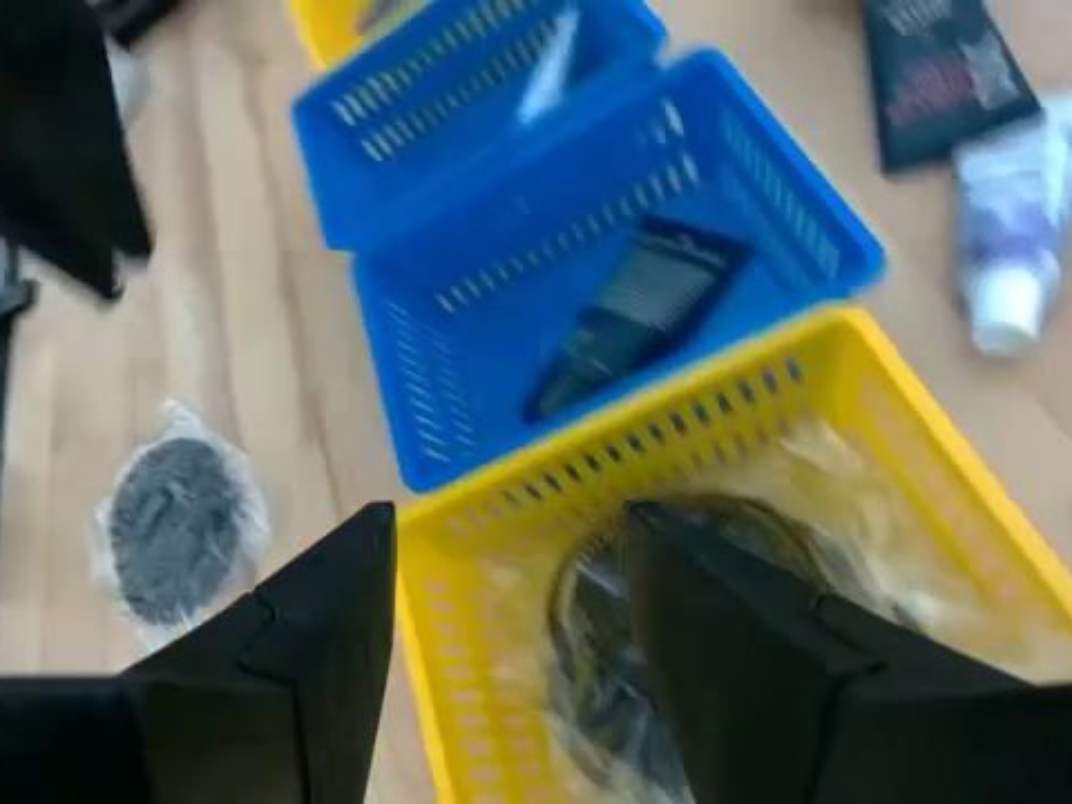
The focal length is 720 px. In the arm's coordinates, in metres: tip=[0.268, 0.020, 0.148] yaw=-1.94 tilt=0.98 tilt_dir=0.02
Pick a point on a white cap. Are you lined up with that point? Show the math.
White cap: at (1006, 300)
Where the gripper would land, going straight down: (708, 674)
Error right in the picture ≈ 0.104 m
Error up in the picture ≈ 0.091 m
Picture right, in the arm's axes = (cos(yaw), sin(yaw)) = (cos(-1.94), sin(-1.94)) = (-0.361, -0.933)
Picture up, in the arm's axes = (-sin(yaw), cos(yaw)) = (0.933, -0.361)
Move = error right × picture right + error up × picture up = 0.104 × (-0.361, -0.933) + 0.091 × (0.933, -0.361) = (0.047, -0.130) m
Goal = tip + move = (0.268, 0.020) + (0.047, -0.130) = (0.315, -0.110) m
Distance to move = √(0.047² + (-0.130)²) = 0.138 m
Lined up (within 0.02 m)? 0.138 ≥ 0.02, so no
